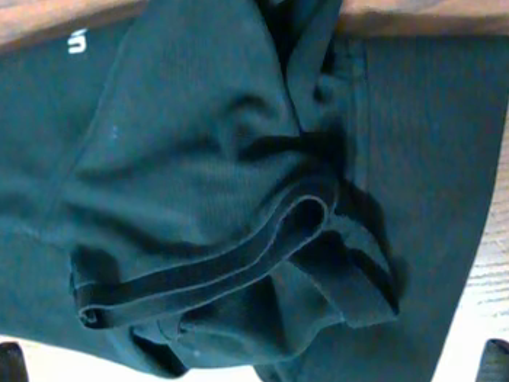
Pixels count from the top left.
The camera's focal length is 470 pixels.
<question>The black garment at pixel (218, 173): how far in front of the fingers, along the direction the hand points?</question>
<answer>The fingertips would draw even with the black garment after a forward move of 5.9 inches.</answer>
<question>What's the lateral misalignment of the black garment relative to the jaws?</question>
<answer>Laterally, the black garment lies away from the gripper tips by 0.6 inches to the left.</answer>
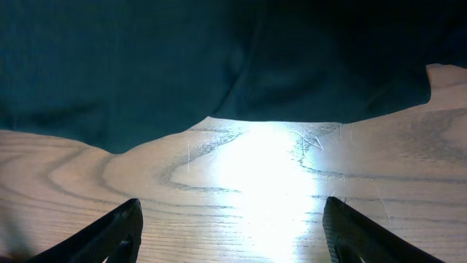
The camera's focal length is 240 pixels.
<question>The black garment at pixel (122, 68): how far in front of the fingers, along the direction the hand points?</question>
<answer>The fingertips would draw even with the black garment after a forward move of 6.2 inches.</answer>
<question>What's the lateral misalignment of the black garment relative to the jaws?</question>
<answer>Laterally, the black garment lies away from the gripper tips by 4.2 inches to the left.</answer>
